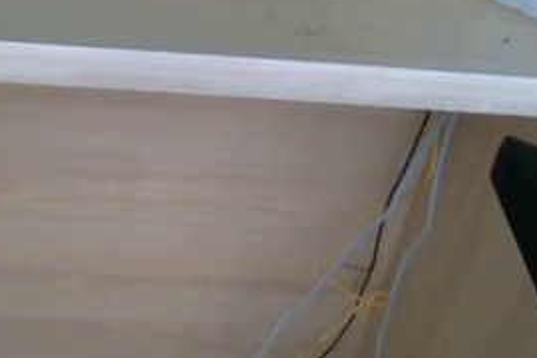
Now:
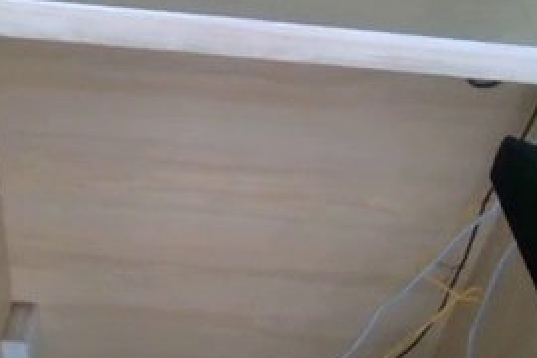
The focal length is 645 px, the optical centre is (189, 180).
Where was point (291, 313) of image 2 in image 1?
[203, 320]
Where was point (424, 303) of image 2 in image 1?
[330, 307]
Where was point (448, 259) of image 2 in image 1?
[356, 262]
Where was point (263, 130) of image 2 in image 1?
[150, 135]
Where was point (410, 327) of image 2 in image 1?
[326, 331]
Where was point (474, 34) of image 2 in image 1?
[193, 41]
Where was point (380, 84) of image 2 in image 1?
hidden
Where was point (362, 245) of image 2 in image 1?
[268, 250]
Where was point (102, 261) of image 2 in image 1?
[1, 272]
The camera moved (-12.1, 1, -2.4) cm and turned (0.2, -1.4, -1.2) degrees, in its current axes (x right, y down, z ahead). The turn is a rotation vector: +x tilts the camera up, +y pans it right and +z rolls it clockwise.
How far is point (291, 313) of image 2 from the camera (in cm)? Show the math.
Match in image 1: (203, 320)
Lens distortion: small
Corrected for the turn = (203, 320) rotated by (-0.2, 1.4, 1.2) degrees = (216, 323)
Disparity in x = 216 - 291 = -75 px
Pixels from centre = 216 - 189 = 27 px
Depth = (focal length * move right - pixels from centre * move ahead) / disparity = (645 * (-12.1) - 27 * (-2.4)) / (-75) = (-7804.5 - (-64.8)) / (-75) = -7739.7 / (-75) = 103.2 cm
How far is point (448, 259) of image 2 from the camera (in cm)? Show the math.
Match in image 1: (356, 262)
Lens distortion: small
Corrected for the turn = (356, 262) rotated by (-0.2, 1.4, 1.2) degrees = (371, 269)
Disparity in x = 371 - 448 = -77 px
Pixels from centre = 371 - 189 = 182 px
Depth = (focal length * move right - pixels from centre * move ahead) / disparity = (645 * (-12.1) - 182 * (-2.4)) / (-77) = (-7804.5 - (-436.8)) / (-77) = -7367.7 / (-77) = 95.7 cm
